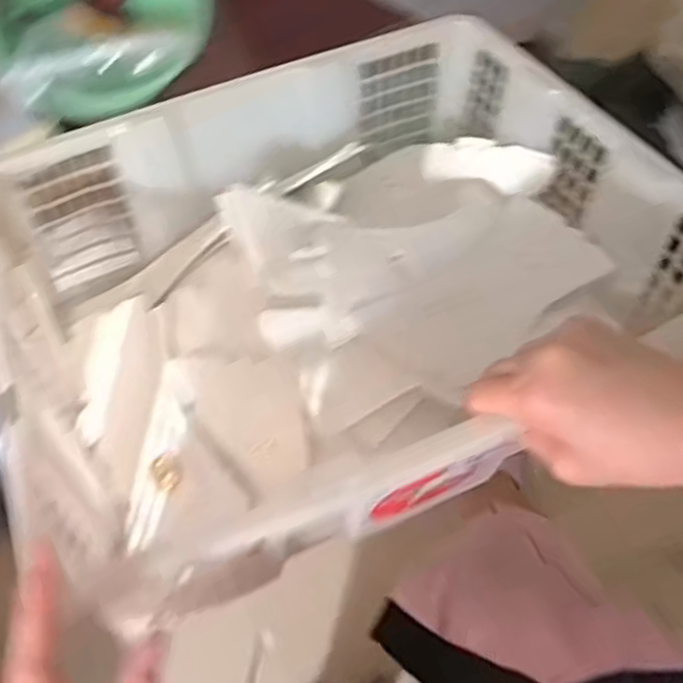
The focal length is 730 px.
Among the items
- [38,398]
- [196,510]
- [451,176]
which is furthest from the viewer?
[451,176]

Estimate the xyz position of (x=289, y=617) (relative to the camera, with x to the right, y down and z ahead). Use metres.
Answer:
(-0.108, 0.460, 1.449)

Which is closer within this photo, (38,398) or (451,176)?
(38,398)

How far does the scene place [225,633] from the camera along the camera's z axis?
4.656 feet

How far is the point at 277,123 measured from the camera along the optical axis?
0.63 m

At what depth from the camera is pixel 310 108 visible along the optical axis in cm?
63.5

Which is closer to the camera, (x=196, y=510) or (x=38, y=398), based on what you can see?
(x=38, y=398)

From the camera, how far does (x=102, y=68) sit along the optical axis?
35.89 inches

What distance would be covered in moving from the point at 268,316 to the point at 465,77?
0.32m

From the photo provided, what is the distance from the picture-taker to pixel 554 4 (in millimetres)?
1183

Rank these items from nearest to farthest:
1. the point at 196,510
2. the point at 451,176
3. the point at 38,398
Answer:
the point at 38,398
the point at 196,510
the point at 451,176

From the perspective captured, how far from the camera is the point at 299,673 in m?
1.43

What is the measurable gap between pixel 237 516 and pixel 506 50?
436 mm

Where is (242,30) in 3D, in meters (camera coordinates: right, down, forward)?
(-0.158, -0.503, 1.090)

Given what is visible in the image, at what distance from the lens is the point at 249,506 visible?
0.55 metres

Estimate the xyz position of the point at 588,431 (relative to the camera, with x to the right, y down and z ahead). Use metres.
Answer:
(0.116, 0.036, 0.399)

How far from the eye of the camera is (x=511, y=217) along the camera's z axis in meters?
0.62

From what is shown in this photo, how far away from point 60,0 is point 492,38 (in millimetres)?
687

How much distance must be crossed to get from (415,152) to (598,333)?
313 mm

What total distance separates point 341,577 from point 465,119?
997mm

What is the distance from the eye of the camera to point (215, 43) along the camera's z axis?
1.07 m
